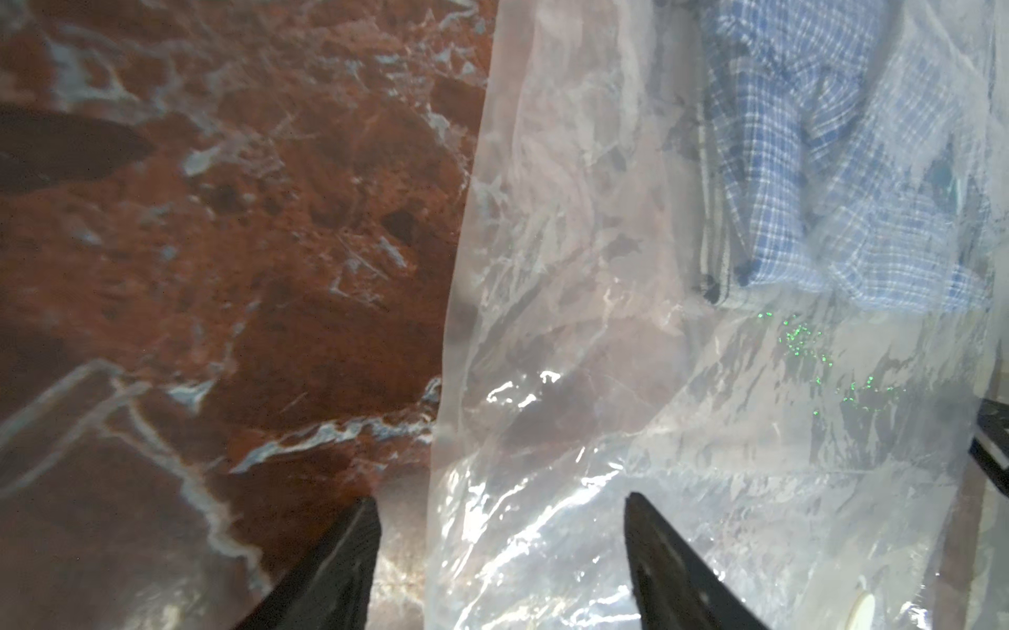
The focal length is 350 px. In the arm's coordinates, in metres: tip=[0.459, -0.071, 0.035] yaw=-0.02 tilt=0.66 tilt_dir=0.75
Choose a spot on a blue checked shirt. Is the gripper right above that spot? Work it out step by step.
Blue checked shirt: pixel (796, 119)
Where the gripper would land: (473, 479)
Gap right in the picture ~ 0.118 m
Gap up in the picture ~ 0.116 m
Picture right, in the arm's axes = (cos(yaw), sin(yaw)) = (cos(-0.02), sin(-0.02)) = (1.000, -0.020)
Picture up, in the arm's axes = (-sin(yaw), cos(yaw)) = (0.020, 1.000)
Move = gap right * picture right + gap up * picture up = 0.118 * (1.000, -0.020) + 0.116 * (0.020, 1.000) = (0.120, 0.114) m
Goal = tip + move = (0.459, -0.071) + (0.120, 0.114) = (0.579, 0.043) m
Length of the move = sqrt(0.120**2 + 0.114**2) = 0.166 m
Lined up (within 0.02 m)? 0.166 >= 0.02, so no
